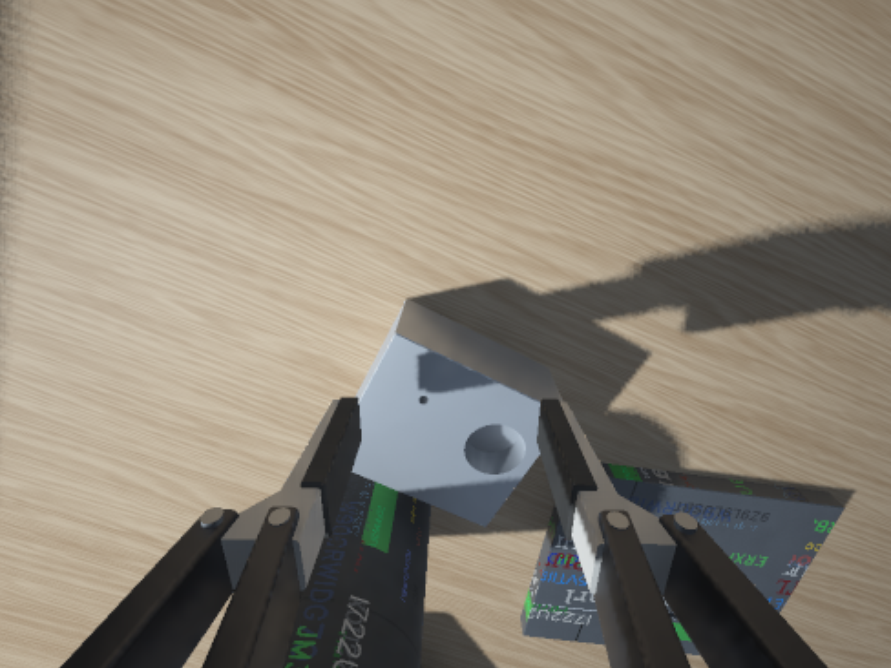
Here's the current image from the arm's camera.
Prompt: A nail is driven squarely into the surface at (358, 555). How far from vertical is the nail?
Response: 90 deg

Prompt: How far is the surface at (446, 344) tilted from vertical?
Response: 0 deg

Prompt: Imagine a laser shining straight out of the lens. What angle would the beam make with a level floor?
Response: 65 deg

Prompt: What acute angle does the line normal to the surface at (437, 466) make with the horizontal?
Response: 90 deg

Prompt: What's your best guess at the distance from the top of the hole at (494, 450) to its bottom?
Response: 14 millimetres

